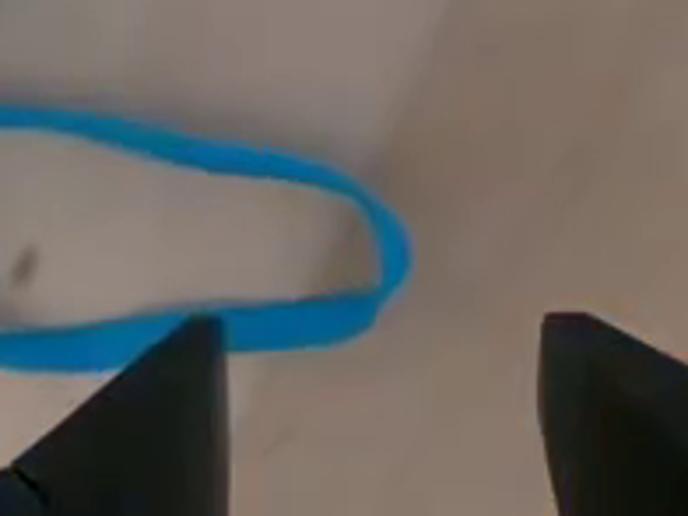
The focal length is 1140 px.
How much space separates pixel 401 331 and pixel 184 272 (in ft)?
0.10

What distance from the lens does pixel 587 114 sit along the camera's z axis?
157 mm

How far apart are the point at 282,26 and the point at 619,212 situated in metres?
0.05

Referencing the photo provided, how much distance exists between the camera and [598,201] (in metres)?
0.16

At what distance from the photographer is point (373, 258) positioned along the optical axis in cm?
16.2

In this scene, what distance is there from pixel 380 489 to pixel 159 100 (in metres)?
0.07

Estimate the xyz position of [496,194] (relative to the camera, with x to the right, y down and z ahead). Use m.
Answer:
(0.021, -0.009, 0.160)

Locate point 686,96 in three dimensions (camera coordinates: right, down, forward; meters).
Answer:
(0.046, -0.022, 0.157)

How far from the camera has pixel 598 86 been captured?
15.6 cm

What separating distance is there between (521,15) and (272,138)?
0.04 meters

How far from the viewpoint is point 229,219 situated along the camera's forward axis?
159mm

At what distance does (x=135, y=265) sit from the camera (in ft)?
0.52

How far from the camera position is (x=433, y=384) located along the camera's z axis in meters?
0.17

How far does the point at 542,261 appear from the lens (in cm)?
16.3

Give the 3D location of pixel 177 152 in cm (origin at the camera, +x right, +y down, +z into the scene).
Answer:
(-2.3, -1.5, 15.5)

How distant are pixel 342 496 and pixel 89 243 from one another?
0.05 meters

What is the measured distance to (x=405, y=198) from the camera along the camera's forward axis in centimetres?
15.9
